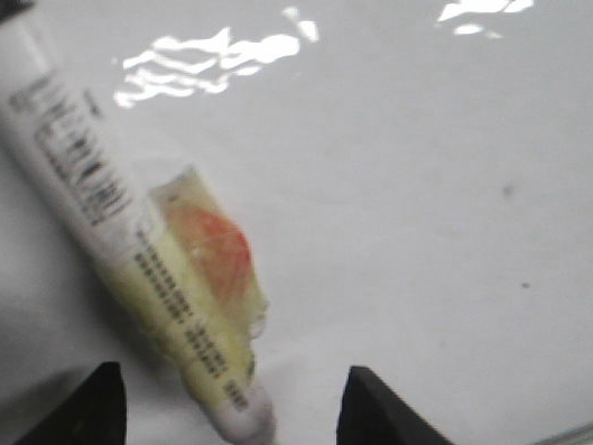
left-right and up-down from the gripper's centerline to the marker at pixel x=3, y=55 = left by 3.7 cm and up by 6.9 cm
